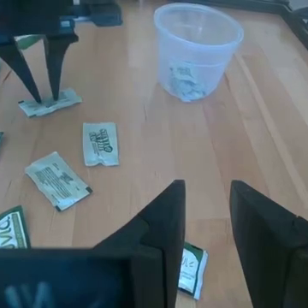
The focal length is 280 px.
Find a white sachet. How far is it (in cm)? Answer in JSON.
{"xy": [49, 104], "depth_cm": 31.4}
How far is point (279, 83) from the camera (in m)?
0.431
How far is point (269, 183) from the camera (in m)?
0.295
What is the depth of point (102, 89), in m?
0.349
